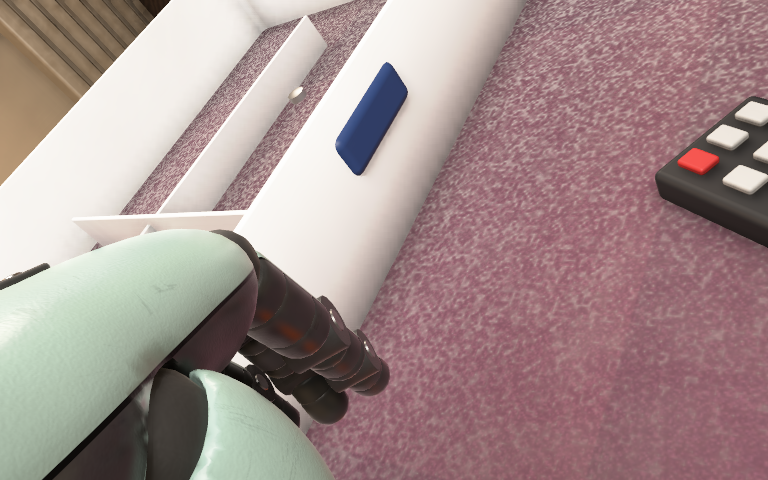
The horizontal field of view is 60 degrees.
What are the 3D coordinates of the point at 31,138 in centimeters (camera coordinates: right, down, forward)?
(-132.6, -38.2, 251.2)

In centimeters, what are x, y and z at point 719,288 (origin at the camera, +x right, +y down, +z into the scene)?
(16.8, 2.4, 33.3)

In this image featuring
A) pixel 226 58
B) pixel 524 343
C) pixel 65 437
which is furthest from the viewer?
pixel 226 58

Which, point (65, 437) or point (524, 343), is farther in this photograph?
point (524, 343)

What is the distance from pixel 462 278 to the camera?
1.423 ft

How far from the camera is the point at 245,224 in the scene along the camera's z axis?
0.38 metres

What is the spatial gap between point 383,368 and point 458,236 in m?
0.26

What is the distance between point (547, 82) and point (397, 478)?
1.063 ft

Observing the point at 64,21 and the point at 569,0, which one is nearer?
the point at 569,0

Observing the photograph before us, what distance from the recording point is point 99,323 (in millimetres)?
82

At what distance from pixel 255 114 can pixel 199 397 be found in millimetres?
673

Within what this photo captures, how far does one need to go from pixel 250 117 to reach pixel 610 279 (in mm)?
474

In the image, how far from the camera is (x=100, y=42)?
2506 millimetres

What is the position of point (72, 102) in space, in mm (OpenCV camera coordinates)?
(-1226, -541, 2627)

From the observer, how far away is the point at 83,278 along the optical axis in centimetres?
9.1

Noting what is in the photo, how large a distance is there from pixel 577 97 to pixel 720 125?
12.7 cm

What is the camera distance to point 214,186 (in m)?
0.69

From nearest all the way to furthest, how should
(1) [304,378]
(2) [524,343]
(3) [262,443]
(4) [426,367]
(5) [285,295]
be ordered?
(3) [262,443]
(5) [285,295]
(1) [304,378]
(2) [524,343]
(4) [426,367]

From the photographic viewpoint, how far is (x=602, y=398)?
0.33m

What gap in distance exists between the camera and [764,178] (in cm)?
33.6

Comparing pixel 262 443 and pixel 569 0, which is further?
pixel 569 0

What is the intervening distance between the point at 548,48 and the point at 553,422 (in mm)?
338

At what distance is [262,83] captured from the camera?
2.429ft
